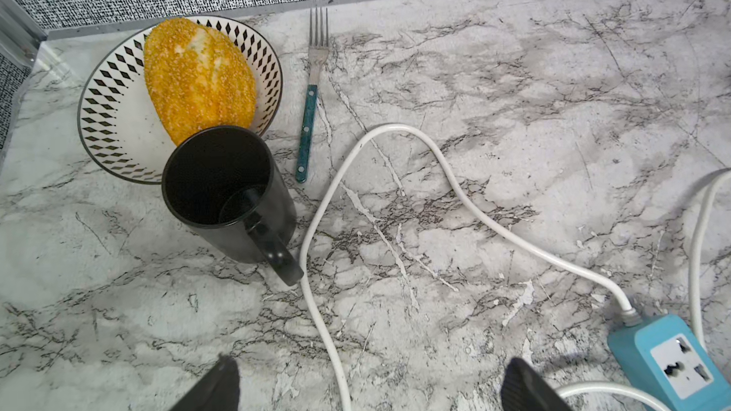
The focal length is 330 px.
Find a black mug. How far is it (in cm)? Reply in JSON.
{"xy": [225, 193], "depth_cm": 31.4}
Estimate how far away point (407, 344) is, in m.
0.283
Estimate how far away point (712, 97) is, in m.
0.392
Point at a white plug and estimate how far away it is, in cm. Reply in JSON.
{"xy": [676, 357], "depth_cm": 25.2}
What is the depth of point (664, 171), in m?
0.352
